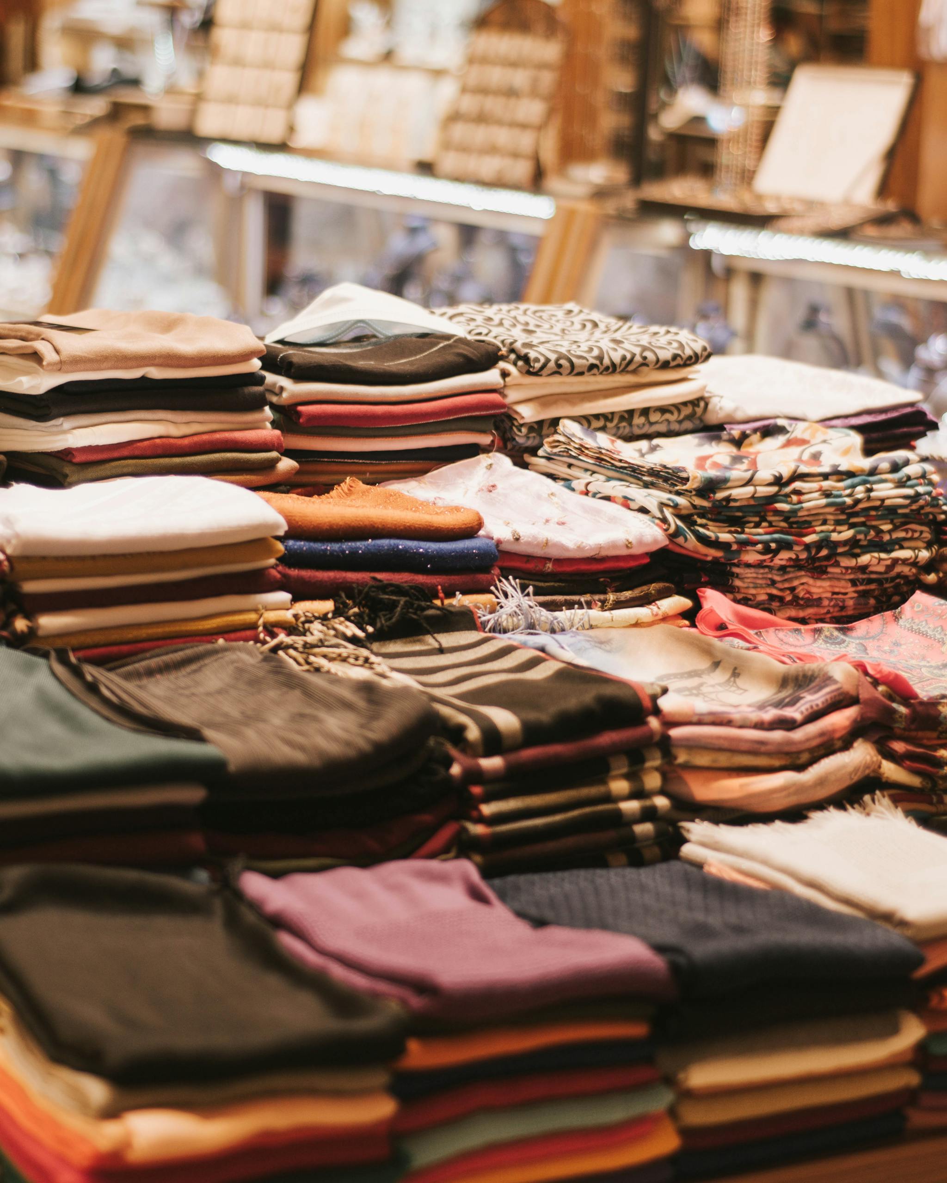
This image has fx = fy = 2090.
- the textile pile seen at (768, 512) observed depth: 186 centimeters.
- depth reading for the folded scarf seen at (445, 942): 131 centimeters.
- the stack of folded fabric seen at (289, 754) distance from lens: 138 centimeters.
